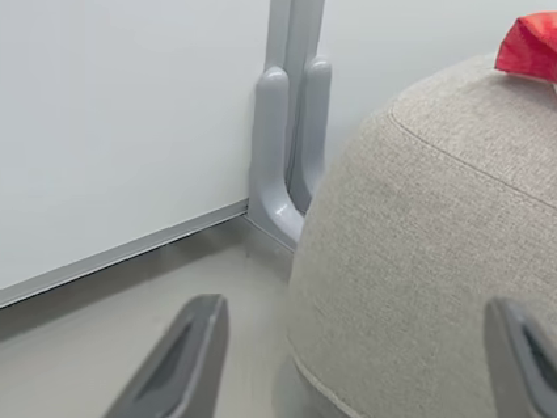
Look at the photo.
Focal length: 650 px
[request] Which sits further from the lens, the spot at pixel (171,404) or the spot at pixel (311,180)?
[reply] the spot at pixel (311,180)
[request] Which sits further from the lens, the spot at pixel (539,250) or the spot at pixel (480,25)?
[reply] the spot at pixel (480,25)
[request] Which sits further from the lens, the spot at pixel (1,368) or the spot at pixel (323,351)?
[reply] the spot at pixel (1,368)
